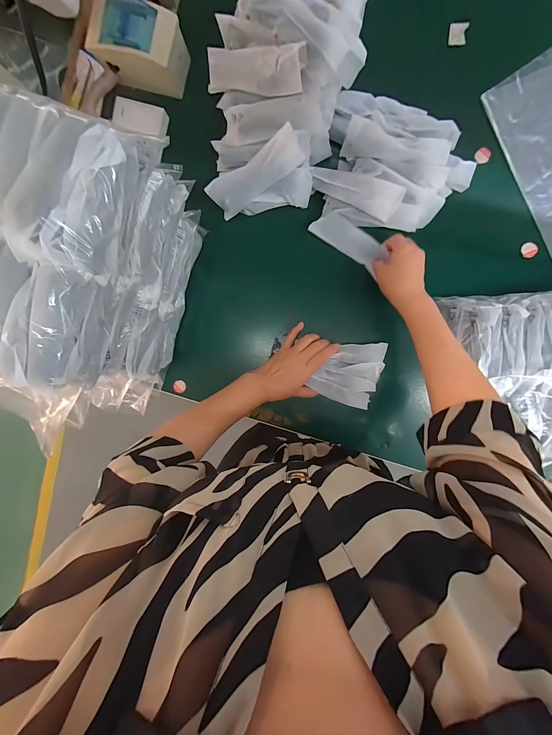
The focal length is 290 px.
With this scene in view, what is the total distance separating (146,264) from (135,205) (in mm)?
83

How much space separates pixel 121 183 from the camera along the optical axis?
0.856 ft

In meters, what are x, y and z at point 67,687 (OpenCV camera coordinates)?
(-0.110, 0.169, 0.151)

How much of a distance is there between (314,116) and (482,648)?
1.936 ft

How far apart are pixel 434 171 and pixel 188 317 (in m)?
0.473

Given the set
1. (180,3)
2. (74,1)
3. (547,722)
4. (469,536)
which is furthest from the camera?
(180,3)

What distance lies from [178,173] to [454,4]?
0.529 meters

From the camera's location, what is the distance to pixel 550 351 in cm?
41.5

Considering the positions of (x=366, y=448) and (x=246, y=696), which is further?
(x=366, y=448)

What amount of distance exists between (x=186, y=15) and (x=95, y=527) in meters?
0.811

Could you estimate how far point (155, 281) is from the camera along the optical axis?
15.46 inches

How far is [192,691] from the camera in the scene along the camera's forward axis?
0.145 meters

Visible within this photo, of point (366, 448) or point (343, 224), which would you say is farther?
point (366, 448)

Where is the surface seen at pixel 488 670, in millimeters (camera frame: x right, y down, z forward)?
(111, 159, 150)

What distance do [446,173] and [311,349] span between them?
33.7 cm

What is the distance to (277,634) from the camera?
0.162m

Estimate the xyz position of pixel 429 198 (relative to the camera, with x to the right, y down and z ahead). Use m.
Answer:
(0.241, -0.265, 0.448)

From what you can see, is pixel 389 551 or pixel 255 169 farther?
pixel 255 169

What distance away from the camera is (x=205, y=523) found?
0.239m

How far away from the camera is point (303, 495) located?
9.53 inches

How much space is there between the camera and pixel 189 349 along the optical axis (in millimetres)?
606

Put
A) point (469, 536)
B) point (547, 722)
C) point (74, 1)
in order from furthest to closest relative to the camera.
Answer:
point (74, 1), point (469, 536), point (547, 722)

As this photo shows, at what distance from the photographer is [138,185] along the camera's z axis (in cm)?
28.2
